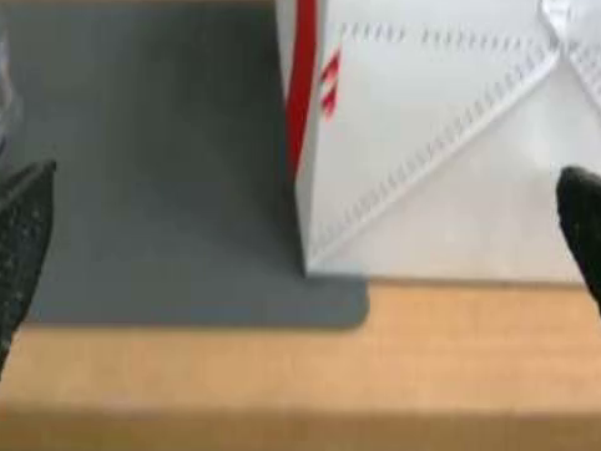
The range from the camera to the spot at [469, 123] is 10 inches.
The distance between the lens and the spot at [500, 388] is 9 inches.
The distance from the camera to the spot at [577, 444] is 9 inches.
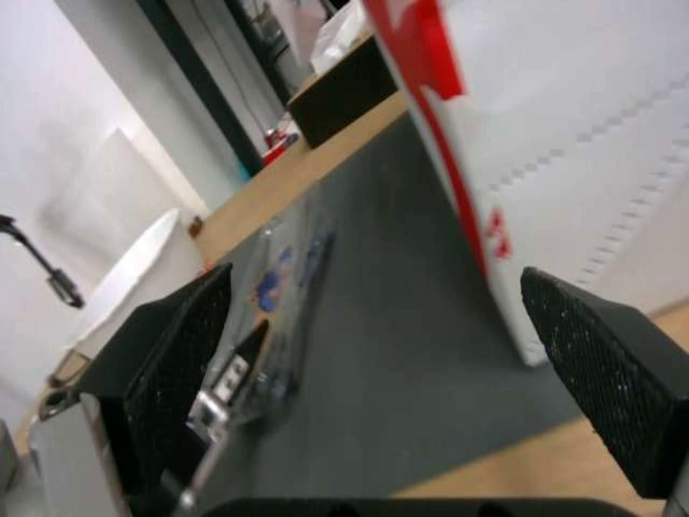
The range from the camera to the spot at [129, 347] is 3 inches.
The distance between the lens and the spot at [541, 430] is 7 inches.
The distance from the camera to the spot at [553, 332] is 4 inches.
